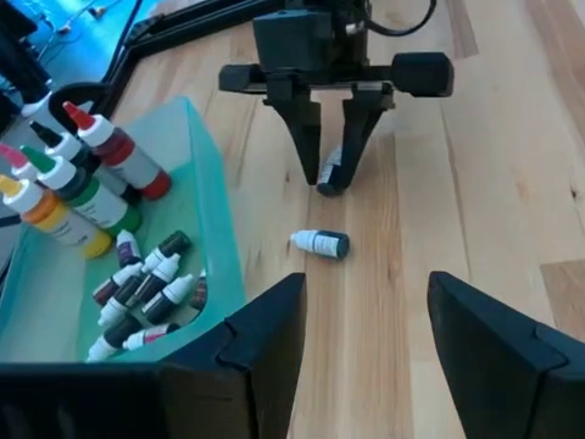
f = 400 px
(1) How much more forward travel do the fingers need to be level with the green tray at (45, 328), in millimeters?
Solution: Approximately 198 millimeters
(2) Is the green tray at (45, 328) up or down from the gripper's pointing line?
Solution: Down
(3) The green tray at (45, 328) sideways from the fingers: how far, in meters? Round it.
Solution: Left 0.27 meters
